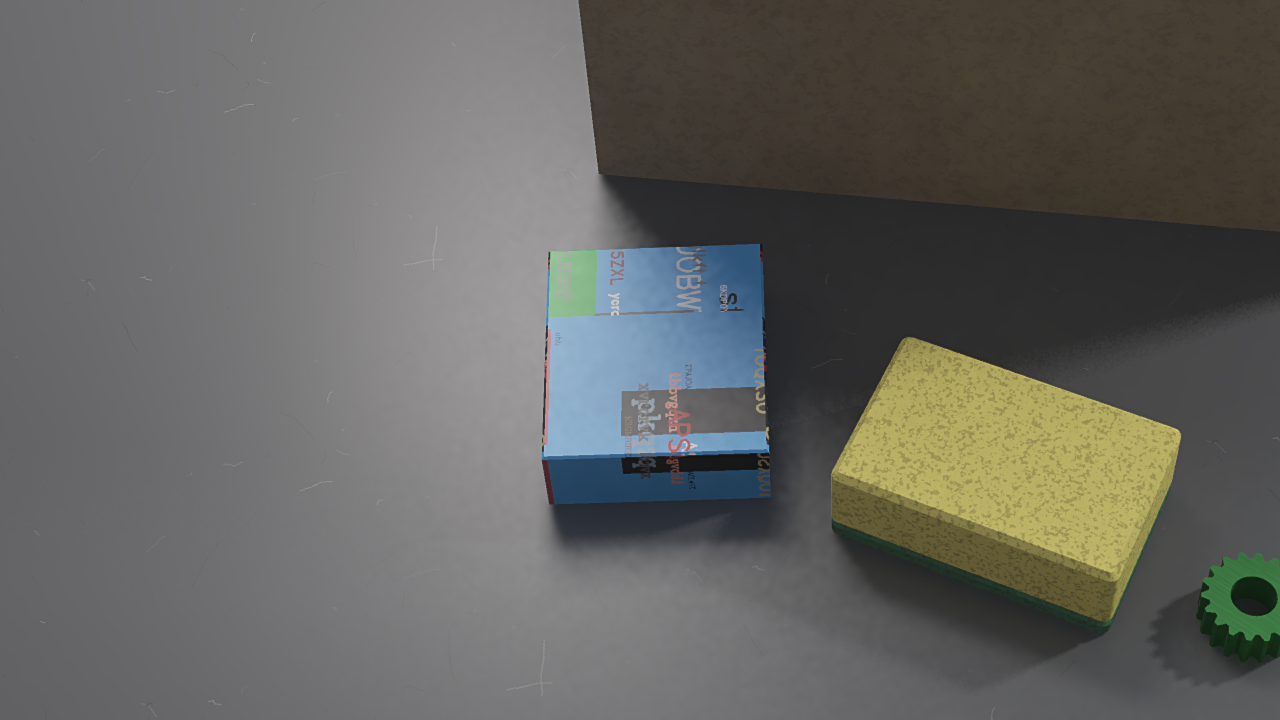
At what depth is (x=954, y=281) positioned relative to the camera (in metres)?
0.83

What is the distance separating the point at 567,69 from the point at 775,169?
98 mm

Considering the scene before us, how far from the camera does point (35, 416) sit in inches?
32.50

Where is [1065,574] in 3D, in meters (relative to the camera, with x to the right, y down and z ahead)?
(0.128, 0.064, 0.733)

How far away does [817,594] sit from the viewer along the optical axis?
765 millimetres

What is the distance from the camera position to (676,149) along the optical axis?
0.86 metres

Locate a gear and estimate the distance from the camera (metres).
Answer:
(1233, 621), 0.735 metres

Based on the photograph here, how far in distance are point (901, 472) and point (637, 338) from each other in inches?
4.00

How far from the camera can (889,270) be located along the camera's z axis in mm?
840

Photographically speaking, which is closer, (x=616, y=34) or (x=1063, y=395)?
(x=1063, y=395)

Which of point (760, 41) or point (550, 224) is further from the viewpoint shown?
point (550, 224)

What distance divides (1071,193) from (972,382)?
4.19 inches

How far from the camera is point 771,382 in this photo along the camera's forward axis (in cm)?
81.5

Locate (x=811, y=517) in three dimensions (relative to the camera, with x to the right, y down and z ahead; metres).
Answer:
(0.055, 0.051, 0.782)

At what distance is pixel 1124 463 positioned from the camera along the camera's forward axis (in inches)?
29.40

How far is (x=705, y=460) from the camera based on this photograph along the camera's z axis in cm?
76.9

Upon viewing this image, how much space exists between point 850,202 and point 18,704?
0.33m

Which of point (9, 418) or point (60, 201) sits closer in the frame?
point (9, 418)
